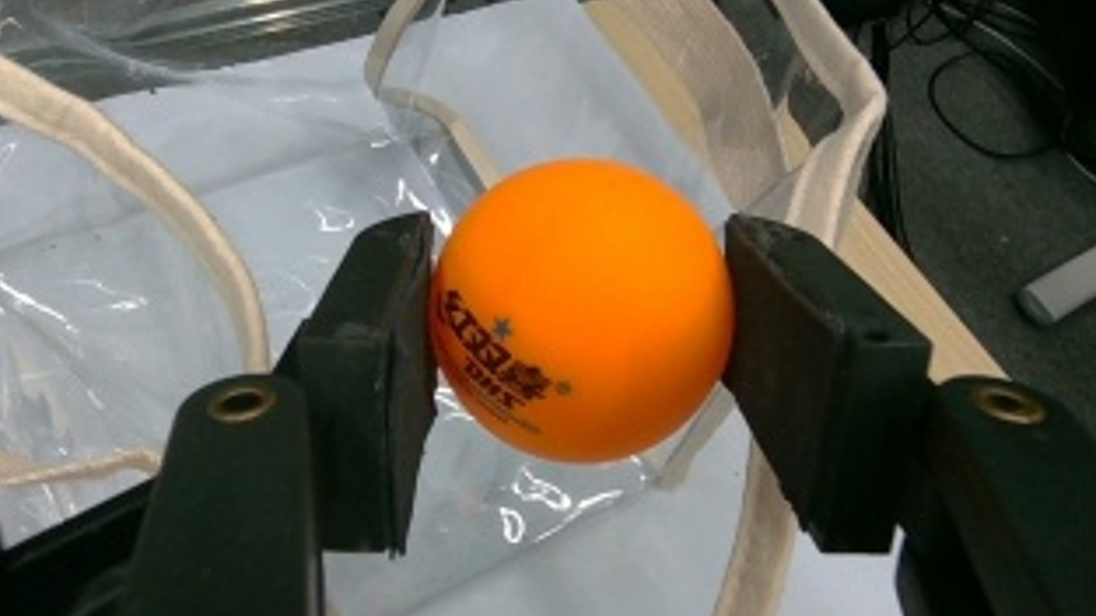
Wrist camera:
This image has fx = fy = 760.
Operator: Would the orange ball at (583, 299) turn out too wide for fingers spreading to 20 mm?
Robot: yes
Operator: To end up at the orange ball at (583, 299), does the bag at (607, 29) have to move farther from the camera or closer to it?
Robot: closer
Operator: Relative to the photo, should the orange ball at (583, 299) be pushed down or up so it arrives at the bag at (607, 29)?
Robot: up
